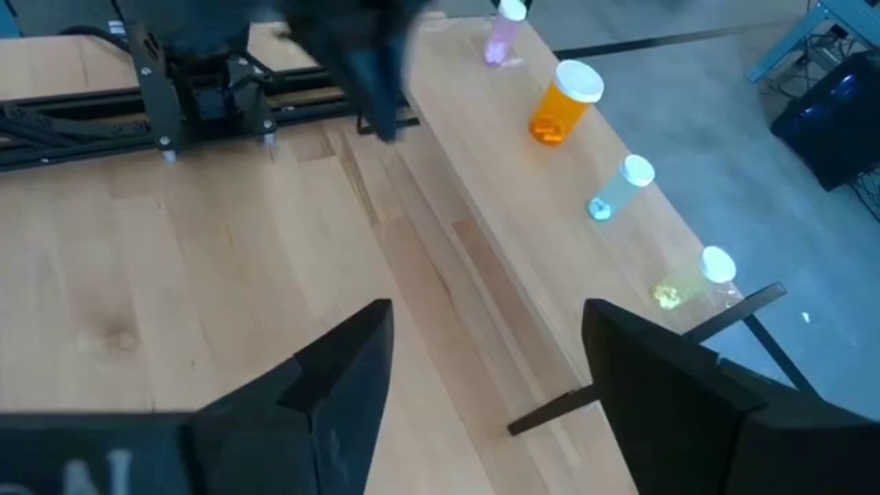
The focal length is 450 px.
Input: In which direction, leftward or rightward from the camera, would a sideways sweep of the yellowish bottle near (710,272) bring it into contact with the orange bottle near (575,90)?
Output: leftward
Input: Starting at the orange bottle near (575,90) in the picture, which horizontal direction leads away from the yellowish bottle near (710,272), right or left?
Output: left
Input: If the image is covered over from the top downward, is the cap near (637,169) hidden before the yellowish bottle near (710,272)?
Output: yes
